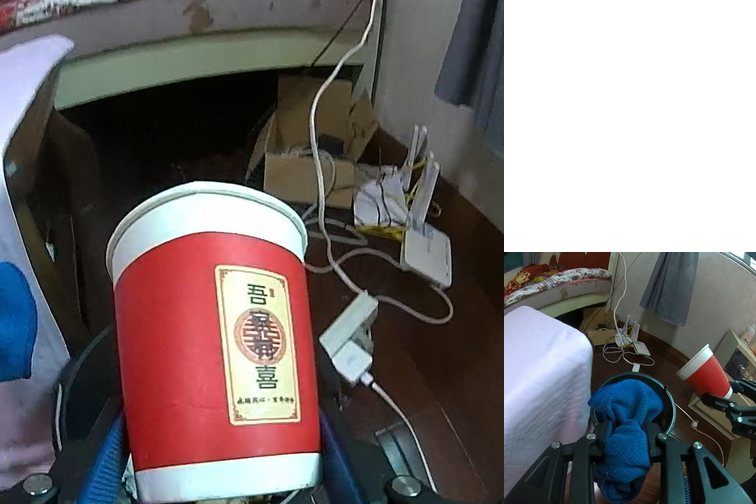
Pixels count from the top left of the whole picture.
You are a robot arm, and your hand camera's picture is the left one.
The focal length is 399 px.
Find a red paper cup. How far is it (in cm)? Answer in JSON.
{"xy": [216, 338], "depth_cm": 9.4}
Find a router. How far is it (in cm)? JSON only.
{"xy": [429, 247], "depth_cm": 70.3}
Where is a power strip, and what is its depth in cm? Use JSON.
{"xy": [352, 345], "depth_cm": 55.9}
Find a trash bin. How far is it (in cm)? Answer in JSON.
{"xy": [79, 396], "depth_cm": 34.7}
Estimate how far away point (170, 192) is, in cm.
10.7
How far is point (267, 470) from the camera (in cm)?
8.6
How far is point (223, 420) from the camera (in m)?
0.09
